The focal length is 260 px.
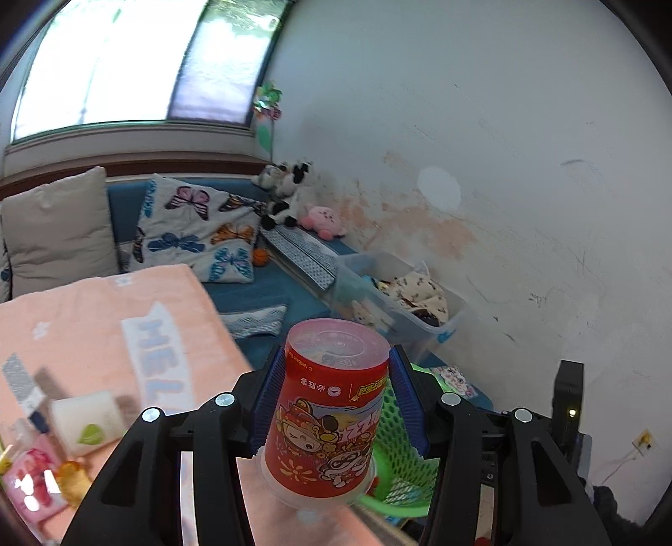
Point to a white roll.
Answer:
(90, 420)

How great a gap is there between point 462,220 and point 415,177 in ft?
0.856

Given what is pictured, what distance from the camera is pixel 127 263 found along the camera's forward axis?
2.857ft

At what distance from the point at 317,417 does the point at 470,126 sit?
3.351ft

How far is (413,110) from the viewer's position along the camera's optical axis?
0.859 m

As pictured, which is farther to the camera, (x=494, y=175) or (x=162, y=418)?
(x=494, y=175)

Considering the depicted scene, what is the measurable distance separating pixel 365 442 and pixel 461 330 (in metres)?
0.913

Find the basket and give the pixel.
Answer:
(403, 462)

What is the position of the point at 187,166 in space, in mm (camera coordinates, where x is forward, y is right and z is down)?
(1184, -840, -677)

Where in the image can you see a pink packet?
(30, 479)

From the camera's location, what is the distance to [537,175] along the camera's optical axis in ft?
1.954

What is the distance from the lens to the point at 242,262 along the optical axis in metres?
1.077

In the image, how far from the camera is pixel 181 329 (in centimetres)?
35.6

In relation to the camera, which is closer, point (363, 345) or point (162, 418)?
point (162, 418)

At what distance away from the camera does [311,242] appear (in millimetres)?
1137

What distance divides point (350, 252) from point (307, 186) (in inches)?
16.19

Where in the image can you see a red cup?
(332, 416)

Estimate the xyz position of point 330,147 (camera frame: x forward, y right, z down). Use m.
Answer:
(1.215, -0.026, -0.722)

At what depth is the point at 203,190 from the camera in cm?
100.0

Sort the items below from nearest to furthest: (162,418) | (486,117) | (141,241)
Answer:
(162,418)
(486,117)
(141,241)

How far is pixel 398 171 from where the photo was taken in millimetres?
982
